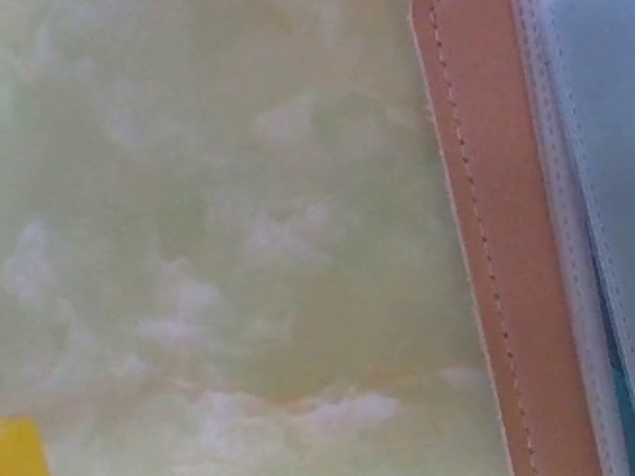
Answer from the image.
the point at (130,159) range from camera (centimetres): 14
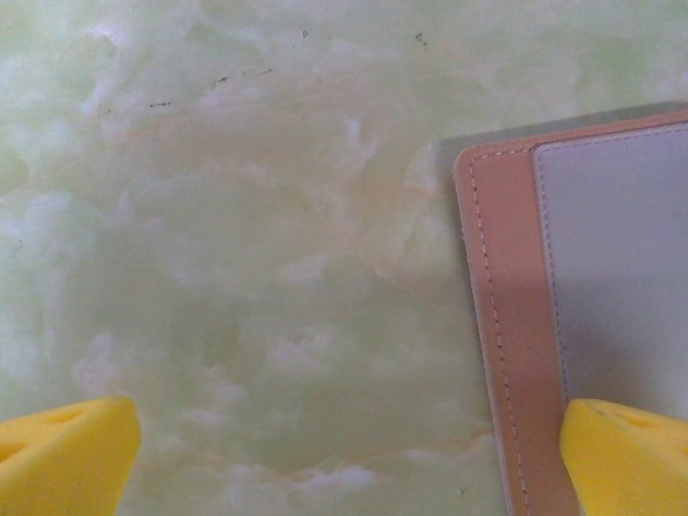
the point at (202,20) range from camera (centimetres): 11
